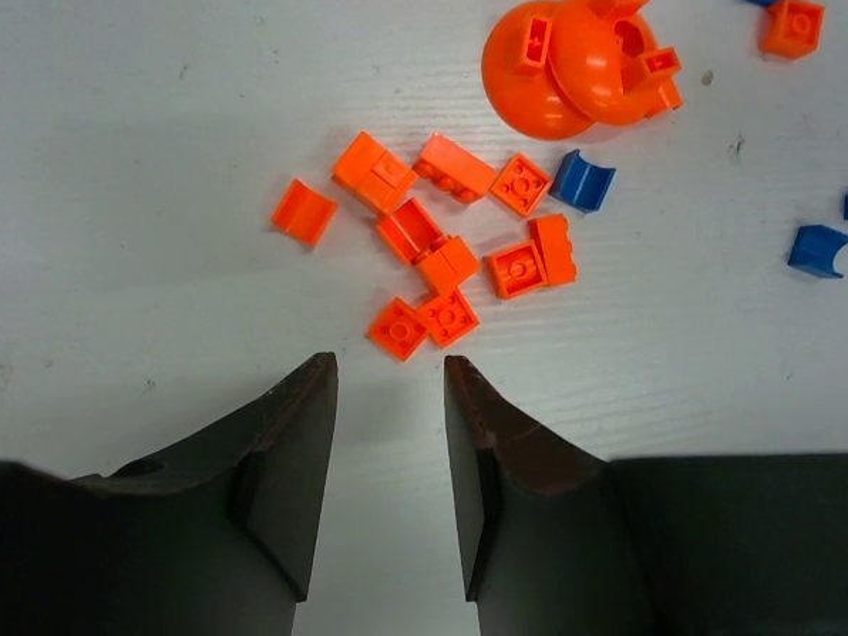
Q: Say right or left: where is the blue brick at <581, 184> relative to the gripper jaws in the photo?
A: right
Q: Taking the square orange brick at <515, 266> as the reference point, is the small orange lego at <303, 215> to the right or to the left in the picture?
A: left
